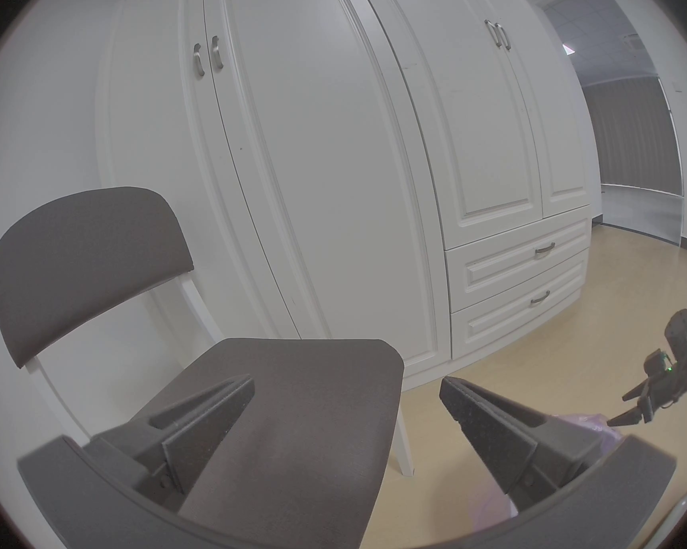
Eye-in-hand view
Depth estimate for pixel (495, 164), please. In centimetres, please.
Pixel (495, 164) has a depth from the camera of 41.5cm.

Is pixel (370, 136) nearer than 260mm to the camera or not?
no

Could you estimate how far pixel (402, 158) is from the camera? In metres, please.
From the viewpoint of this photo, pixel (402, 158) is 0.396m away.

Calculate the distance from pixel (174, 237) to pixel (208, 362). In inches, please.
Pixel (174, 237) and pixel (208, 362) are 9.6in apart.

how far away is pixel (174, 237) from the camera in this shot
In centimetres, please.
The distance between the lens and pixel (174, 237) is 33.0cm.

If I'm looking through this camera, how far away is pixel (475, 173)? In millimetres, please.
The camera is separated from pixel (475, 173) by 419mm.

